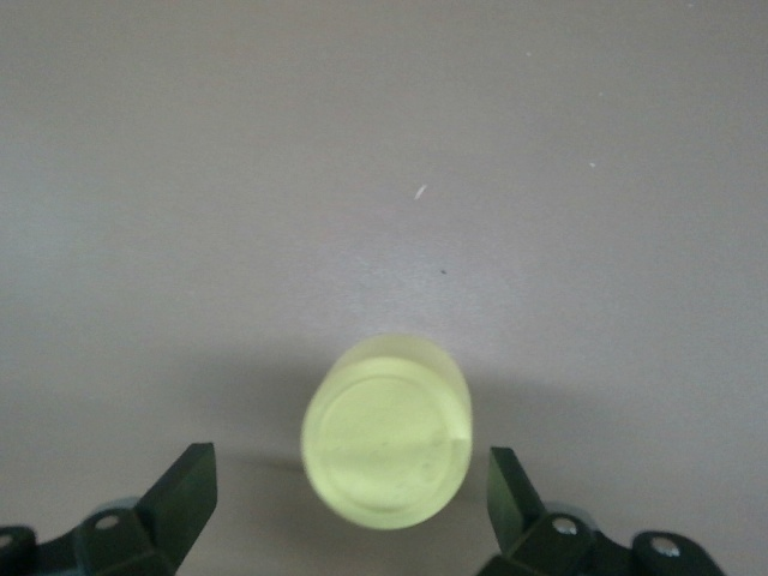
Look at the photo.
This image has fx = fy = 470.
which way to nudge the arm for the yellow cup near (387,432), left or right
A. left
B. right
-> B.
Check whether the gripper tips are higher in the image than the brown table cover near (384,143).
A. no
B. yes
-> A.
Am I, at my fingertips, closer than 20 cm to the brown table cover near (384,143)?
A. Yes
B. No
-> A.
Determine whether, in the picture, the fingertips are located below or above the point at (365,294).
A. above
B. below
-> B.
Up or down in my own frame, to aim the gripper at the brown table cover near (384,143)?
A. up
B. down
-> A.
